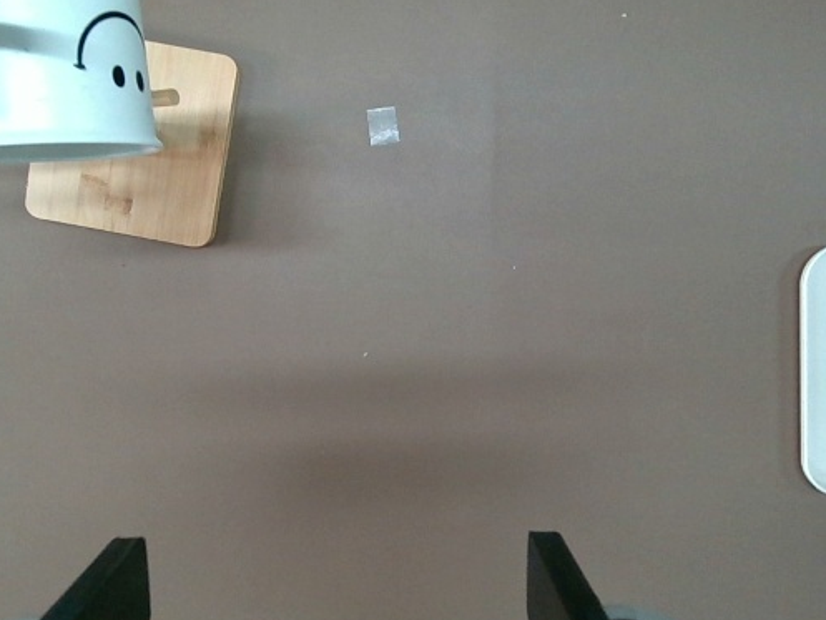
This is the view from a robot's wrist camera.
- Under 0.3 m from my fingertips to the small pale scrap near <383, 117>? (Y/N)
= N.
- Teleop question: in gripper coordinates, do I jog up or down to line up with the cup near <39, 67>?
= up
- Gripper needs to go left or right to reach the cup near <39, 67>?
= left
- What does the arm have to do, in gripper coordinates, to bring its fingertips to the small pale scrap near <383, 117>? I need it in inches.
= right 0.4 / up 7.3 / forward 15.3
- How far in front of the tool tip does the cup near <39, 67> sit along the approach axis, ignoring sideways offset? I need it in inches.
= 4.3
